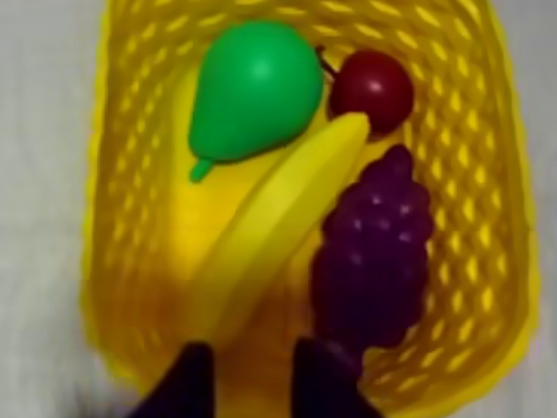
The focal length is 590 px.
- What's the z-distance of the yellow lattice-walled basket at (509, 169) from the camera?
- Around 24.3 cm.
- which one is more distant the surface at (131, 266) or the surface at (88, 389)
- The surface at (88, 389).
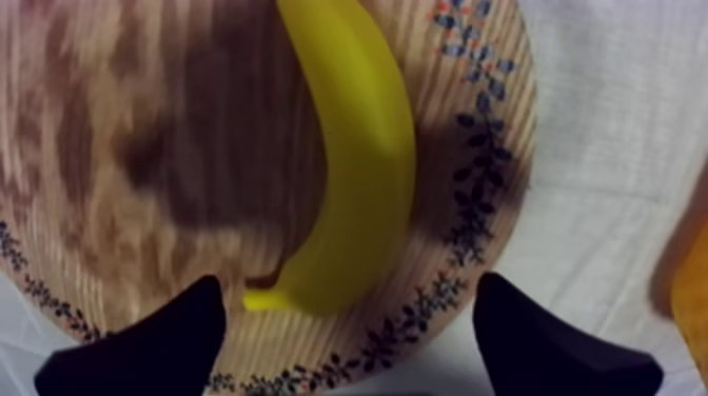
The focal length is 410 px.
- What's the z-distance of the surface at (189, 116) from the camera?
- Around 15.4 cm.
- which one is more distant the surface at (303, 214) or the banana at (354, 159)
- The surface at (303, 214).
